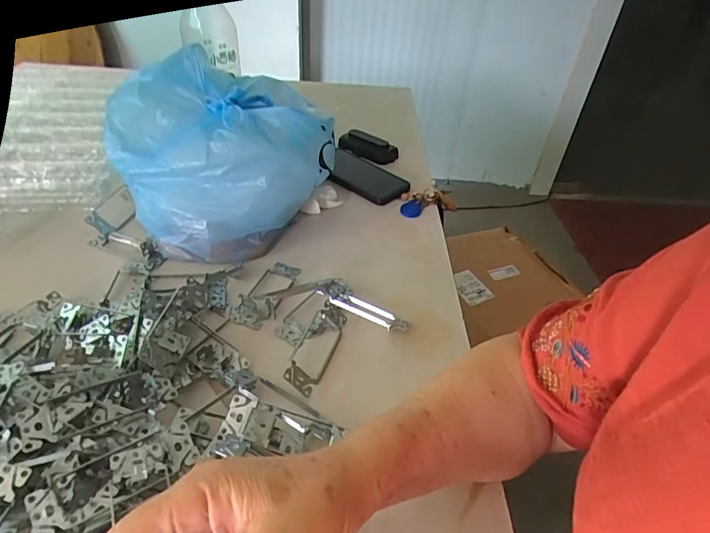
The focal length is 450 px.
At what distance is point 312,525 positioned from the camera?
8.31 inches

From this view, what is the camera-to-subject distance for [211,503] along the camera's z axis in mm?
212

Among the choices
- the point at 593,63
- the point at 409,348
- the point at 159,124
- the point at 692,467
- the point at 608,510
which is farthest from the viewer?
the point at 593,63

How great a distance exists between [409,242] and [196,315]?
0.282m

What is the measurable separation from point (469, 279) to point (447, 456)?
2.739 feet

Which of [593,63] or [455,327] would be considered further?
[593,63]

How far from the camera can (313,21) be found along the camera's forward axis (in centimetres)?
218.2

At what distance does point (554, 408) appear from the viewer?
0.340m

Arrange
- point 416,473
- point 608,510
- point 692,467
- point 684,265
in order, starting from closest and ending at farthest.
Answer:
point 692,467 < point 608,510 < point 684,265 < point 416,473

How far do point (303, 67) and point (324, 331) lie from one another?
1.670 m

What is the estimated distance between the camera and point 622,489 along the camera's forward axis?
0.739 feet

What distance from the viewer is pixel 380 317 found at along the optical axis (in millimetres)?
479

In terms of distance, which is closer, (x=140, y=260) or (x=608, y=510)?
(x=608, y=510)

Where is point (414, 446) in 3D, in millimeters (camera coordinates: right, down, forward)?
(38, 114, 284)

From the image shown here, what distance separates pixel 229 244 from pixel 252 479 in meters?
0.355

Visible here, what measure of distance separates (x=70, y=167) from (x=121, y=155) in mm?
149

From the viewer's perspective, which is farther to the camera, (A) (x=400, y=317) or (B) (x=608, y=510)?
(A) (x=400, y=317)

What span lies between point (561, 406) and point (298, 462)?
21.2cm

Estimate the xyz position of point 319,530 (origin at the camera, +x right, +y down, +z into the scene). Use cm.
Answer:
(-1.7, 12.6, 21.2)

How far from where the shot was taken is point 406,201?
67.0 centimetres

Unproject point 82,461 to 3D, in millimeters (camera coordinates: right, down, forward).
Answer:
(-193, 138, 316)

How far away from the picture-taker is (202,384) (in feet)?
1.366

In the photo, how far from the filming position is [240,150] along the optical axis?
1.636 feet
